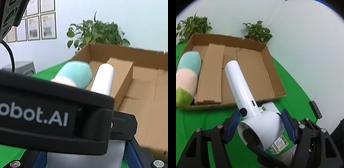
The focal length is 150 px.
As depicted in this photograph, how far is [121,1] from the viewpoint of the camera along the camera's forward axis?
1.23 m

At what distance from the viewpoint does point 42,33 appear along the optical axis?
69.89 inches

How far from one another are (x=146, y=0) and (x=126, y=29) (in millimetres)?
358

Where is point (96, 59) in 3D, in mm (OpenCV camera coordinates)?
(52, -101, 598)

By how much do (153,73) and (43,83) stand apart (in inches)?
20.36

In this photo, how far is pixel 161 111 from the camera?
1.162ft

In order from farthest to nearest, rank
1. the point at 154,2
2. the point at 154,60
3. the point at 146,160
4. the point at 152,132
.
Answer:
the point at 154,2
the point at 154,60
the point at 152,132
the point at 146,160

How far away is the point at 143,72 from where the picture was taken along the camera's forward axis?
50.2 centimetres

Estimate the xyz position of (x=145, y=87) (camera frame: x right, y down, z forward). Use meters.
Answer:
(0.195, 0.007, 0.441)

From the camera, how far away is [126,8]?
4.048 ft

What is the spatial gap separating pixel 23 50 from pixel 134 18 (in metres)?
1.57

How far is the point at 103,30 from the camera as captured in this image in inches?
46.65

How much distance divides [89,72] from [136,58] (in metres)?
0.22

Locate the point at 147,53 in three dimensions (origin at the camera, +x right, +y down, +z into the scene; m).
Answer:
(0.225, -0.114, 0.490)

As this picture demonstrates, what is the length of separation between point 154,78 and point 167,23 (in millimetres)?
971

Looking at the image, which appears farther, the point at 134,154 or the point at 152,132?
the point at 152,132

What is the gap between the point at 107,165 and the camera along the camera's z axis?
9.6 cm

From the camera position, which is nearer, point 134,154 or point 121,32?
point 134,154

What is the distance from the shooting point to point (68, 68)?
0.39m

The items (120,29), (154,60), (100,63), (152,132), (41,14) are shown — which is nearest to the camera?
(152,132)

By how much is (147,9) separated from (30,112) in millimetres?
1433

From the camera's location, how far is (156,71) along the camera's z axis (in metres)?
0.49

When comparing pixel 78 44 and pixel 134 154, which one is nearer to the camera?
pixel 134 154
